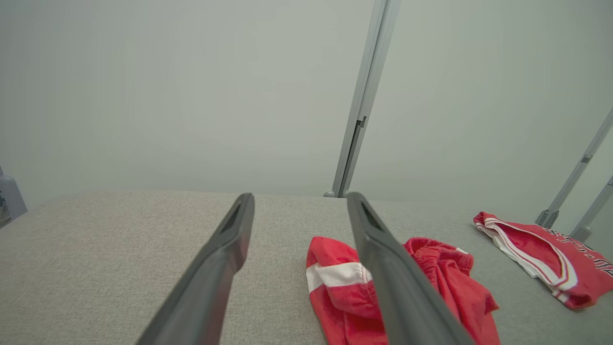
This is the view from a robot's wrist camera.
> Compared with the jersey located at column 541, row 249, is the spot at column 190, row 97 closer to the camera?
No
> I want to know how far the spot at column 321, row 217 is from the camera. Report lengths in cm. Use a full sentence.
Measured from the camera, the spot at column 321, row 217 is 41.1 cm away.
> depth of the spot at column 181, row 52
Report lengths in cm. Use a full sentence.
Seen from the camera, the spot at column 181, row 52 lies at a depth of 55.8 cm.
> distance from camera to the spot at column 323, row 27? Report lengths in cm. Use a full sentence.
The spot at column 323, row 27 sits 58.6 cm from the camera.
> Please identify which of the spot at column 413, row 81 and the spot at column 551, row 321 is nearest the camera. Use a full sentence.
The nearer to the camera, of the spot at column 413, row 81 and the spot at column 551, row 321, is the spot at column 551, row 321.
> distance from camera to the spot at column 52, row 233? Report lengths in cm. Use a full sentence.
Relative to the camera, the spot at column 52, row 233 sits at a depth of 29.5 cm.
